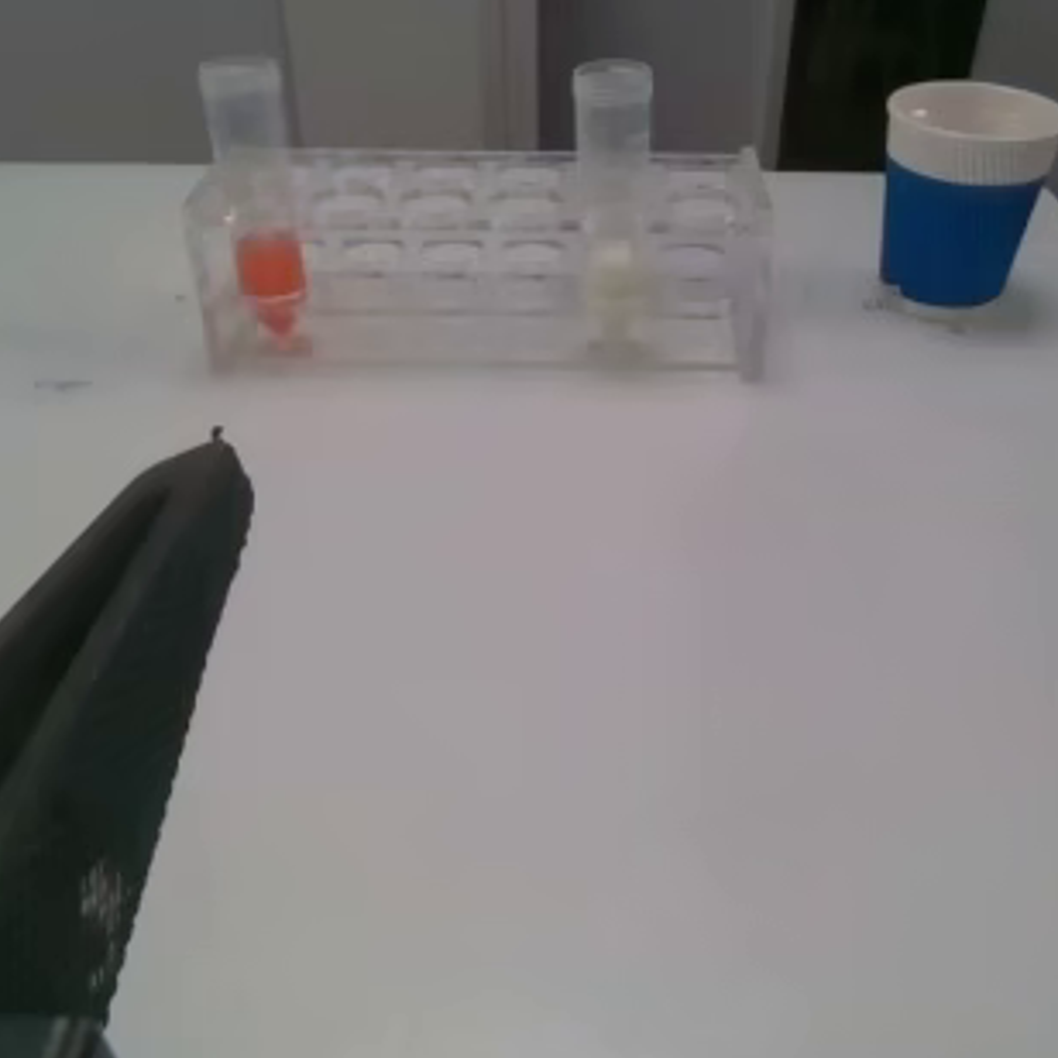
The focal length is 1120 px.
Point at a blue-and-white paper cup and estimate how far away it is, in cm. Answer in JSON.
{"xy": [973, 132], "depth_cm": 51.3}
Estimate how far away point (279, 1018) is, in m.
0.262
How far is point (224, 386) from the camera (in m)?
0.475
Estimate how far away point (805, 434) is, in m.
0.447
